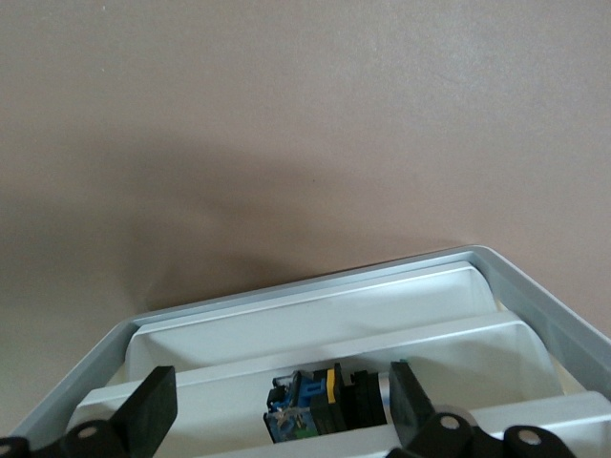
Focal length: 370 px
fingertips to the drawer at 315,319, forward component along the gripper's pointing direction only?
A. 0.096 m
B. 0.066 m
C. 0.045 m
A
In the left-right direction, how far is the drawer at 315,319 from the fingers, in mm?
right by 15 mm
